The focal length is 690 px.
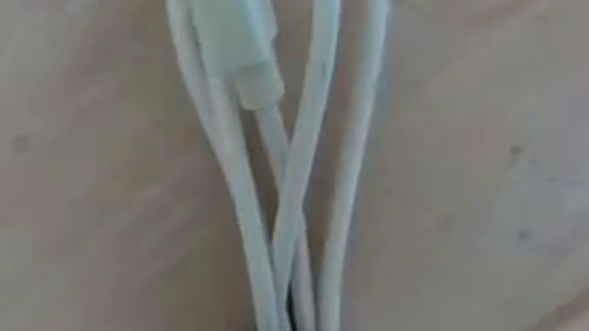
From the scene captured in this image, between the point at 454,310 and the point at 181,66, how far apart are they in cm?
5.8

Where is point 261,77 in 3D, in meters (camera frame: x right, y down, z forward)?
(-0.005, -0.012, 0.098)

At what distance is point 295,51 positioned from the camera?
10.1 cm

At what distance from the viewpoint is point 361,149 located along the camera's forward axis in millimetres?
104

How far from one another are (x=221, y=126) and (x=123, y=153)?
15mm

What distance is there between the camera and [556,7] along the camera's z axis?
10.3cm

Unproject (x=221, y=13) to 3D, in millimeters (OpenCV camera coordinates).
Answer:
(-10, -20, 94)

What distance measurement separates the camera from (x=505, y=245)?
111 millimetres

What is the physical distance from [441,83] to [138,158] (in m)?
0.045

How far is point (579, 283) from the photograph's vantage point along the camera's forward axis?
4.50 inches

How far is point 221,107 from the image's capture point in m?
0.098

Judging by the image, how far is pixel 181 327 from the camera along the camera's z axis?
4.17 inches

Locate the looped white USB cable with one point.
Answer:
[278,132]

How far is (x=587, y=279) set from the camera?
114 mm

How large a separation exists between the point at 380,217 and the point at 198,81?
1.35 inches
